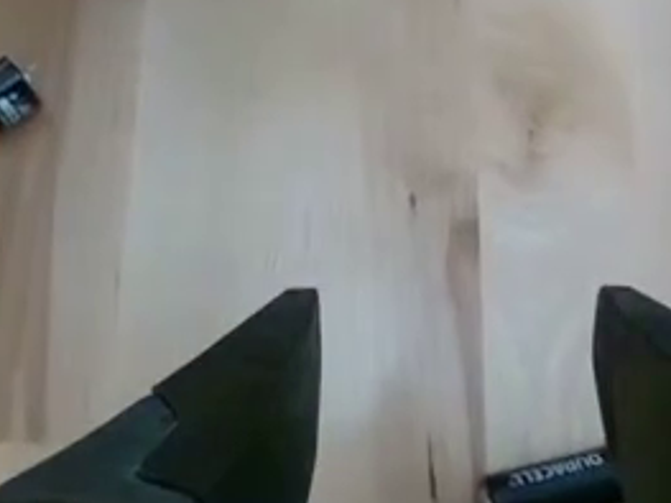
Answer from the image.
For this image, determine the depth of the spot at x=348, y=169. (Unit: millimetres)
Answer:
210 millimeters, roughly.
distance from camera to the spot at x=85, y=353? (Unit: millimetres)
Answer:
196 millimeters, roughly.
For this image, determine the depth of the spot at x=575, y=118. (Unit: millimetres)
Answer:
218 millimeters from the camera.
